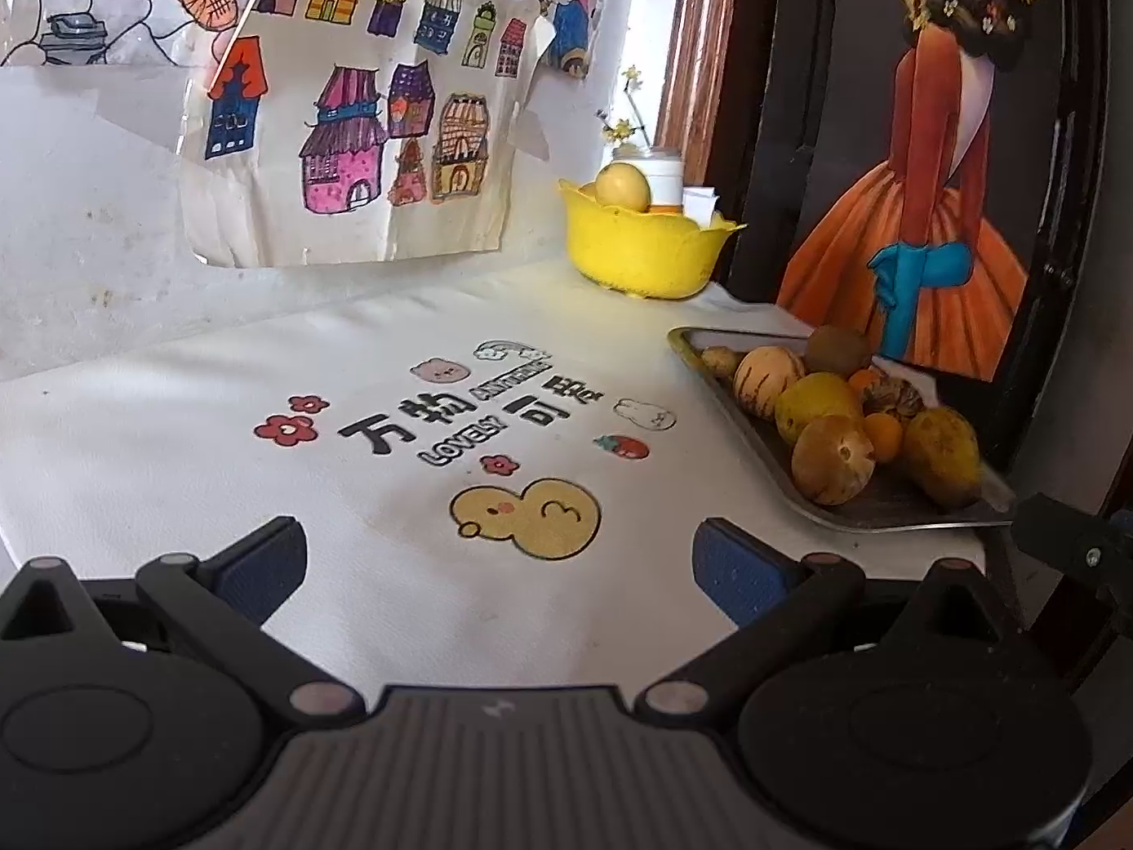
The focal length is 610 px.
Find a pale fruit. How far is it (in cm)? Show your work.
Position in the image: (618, 187)
Opposite edges: (595, 181), (650, 190)
Span in the image = √((650 − 595)² + (190 − 181)²) = 56 px
Physical span ≈ 5.5 cm
Distance from the camera = focal length × physical span / span in the image = 610 × 5.5 / 56 = 59.9 cm
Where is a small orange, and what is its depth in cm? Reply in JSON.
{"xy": [881, 427], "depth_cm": 33.3}
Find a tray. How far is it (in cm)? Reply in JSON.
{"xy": [890, 504], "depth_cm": 29.8}
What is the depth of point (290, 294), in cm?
42.4
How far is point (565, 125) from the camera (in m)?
0.663
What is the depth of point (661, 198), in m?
0.603
